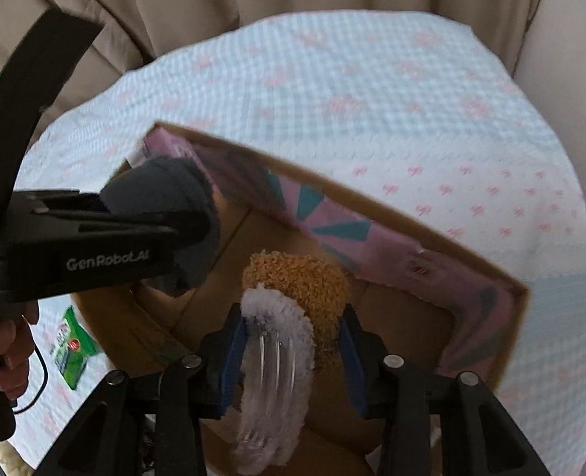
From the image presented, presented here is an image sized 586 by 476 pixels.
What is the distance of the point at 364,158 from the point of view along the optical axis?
261 millimetres

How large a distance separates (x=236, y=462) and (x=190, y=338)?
142 mm

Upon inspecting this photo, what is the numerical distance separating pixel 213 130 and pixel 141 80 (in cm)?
28.6

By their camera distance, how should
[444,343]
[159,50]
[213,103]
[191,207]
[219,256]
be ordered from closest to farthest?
[191,207]
[444,343]
[219,256]
[213,103]
[159,50]

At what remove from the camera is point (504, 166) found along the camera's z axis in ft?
0.725

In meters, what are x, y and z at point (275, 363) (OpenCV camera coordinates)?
(-0.007, 0.051, 0.098)

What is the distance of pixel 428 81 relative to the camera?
28.6cm

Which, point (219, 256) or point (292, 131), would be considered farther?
point (292, 131)

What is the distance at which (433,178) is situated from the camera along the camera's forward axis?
0.235 m

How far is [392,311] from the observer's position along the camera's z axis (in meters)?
0.192

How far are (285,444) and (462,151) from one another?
0.311 meters

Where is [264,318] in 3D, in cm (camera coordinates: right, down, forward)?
(-1.1, 3.1, 9.9)

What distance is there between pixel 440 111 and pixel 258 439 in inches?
14.47

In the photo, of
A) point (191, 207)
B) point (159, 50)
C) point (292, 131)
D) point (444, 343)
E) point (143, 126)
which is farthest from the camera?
point (159, 50)

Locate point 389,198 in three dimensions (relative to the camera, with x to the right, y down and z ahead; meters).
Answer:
(0.092, -0.038, 0.237)

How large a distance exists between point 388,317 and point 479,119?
281 millimetres

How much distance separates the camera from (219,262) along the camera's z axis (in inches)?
9.56

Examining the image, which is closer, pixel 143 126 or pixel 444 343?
pixel 444 343

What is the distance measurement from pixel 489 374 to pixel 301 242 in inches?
6.99

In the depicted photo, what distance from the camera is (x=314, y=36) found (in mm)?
336

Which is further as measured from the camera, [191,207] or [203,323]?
[203,323]

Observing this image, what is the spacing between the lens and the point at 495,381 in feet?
0.267

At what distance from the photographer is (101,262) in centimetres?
6.7
